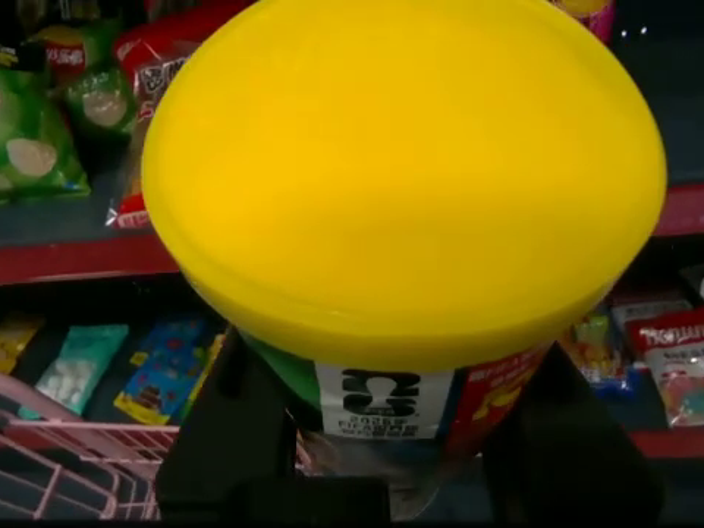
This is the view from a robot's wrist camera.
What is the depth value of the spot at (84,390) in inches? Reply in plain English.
The camera is separated from the spot at (84,390) by 32.8in.
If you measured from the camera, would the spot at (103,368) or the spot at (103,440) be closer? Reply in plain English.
Comparing the spot at (103,368) and the spot at (103,440), the smaller distance from the camera belongs to the spot at (103,440).
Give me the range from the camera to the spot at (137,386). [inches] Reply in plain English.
By my estimate, the spot at (137,386) is 31.9in from the camera.
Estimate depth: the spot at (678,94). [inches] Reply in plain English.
By my estimate, the spot at (678,94) is 18.1in from the camera.
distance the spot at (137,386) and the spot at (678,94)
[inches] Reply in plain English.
Taking depth into account, the spot at (137,386) and the spot at (678,94) are 33.7in apart.
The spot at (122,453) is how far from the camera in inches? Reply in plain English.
The spot at (122,453) is at a depth of 23.4in.
